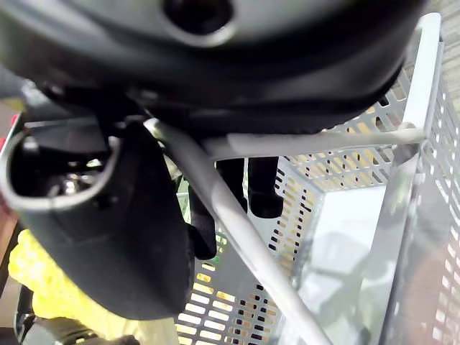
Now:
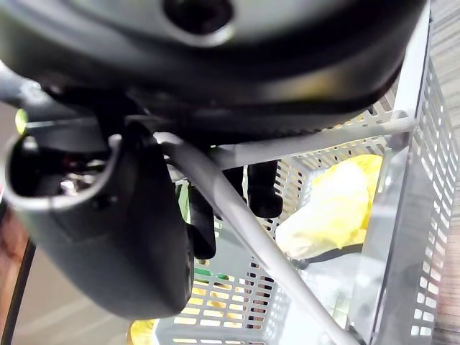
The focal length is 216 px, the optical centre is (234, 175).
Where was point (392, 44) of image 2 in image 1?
on the gripper
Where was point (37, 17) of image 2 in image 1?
on the gripper
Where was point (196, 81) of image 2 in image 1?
on the gripper
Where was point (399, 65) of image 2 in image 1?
on the gripper
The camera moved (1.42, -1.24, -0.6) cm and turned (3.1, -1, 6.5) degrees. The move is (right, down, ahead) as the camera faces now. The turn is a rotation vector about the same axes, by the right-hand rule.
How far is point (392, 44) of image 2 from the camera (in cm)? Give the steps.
In image 1: it moves with the camera, so can't triangulate
Depth by eye: about 5.3 cm
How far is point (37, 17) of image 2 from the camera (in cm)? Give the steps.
In image 1: it moves with the camera, so can't triangulate
Depth by eye: about 3.7 cm
